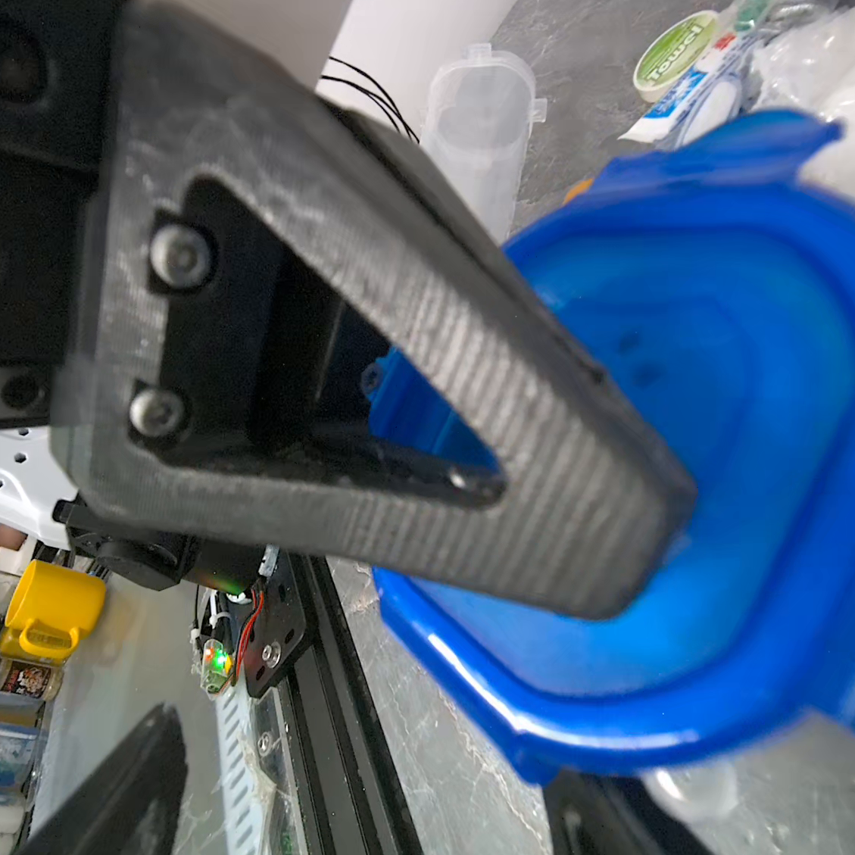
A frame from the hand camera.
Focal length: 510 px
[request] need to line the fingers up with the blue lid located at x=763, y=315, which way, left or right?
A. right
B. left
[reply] A.
